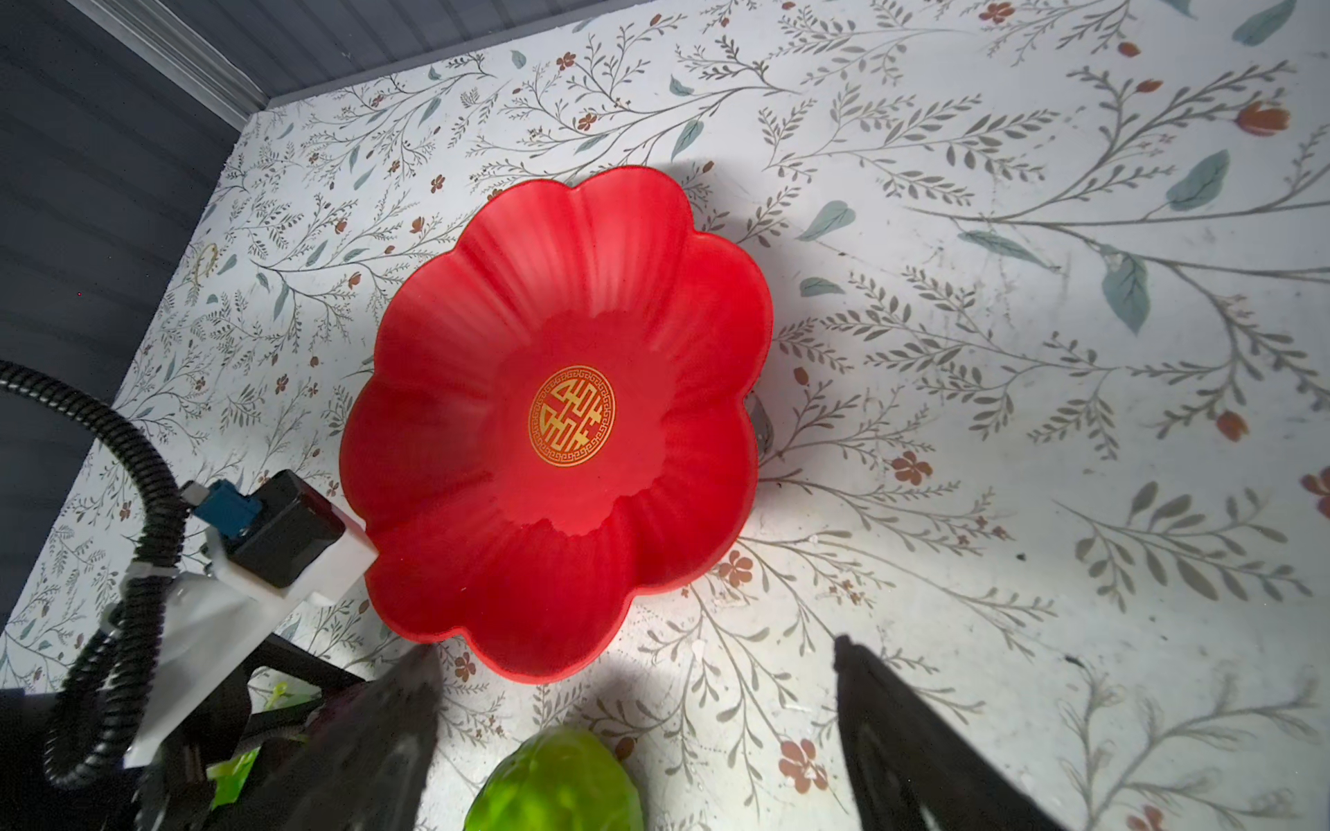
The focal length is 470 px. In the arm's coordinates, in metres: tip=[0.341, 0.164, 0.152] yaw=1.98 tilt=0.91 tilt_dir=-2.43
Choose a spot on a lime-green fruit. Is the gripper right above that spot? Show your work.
Lime-green fruit: at (561, 786)
Spot straight below the gripper: (747, 636)
Offset right in the picture ~ -0.066 m
Offset up in the picture ~ -0.047 m
Picture right, in the arm's axes = (cos(yaw), sin(yaw)) = (cos(1.98), sin(1.98)) = (-0.398, 0.917)
Picture up, in the arm's axes = (-sin(yaw), cos(yaw)) = (-0.917, -0.398)
Move = offset right * picture right + offset up * picture up = -0.066 * (-0.398, 0.917) + (-0.047) * (-0.917, -0.398) = (0.069, -0.042) m
Goal = tip + move = (0.341, 0.164) + (0.069, -0.042) = (0.410, 0.122) m
Length of the move = sqrt(0.069**2 + (-0.042)**2) = 0.081 m
Lined up (within 0.02 m)? 0.081 >= 0.02, so no
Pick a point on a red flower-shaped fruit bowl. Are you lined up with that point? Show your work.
Red flower-shaped fruit bowl: at (551, 448)
Spot straight below the gripper: (747, 636)
Offset right in the picture ~ -0.106 m
Offset up in the picture ~ 0.096 m
Picture right, in the arm's axes = (cos(yaw), sin(yaw)) = (cos(1.98), sin(1.98)) = (-0.398, 0.917)
Picture up, in the arm's axes = (-sin(yaw), cos(yaw)) = (-0.917, -0.398)
Move = offset right * picture right + offset up * picture up = -0.106 * (-0.398, 0.917) + 0.096 * (-0.917, -0.398) = (-0.046, -0.135) m
Goal = tip + move = (0.341, 0.164) + (-0.046, -0.135) = (0.295, 0.029) m
Length of the move = sqrt((-0.046)**2 + (-0.135)**2) = 0.143 m
Lined up (within 0.02 m)? 0.143 >= 0.02, so no
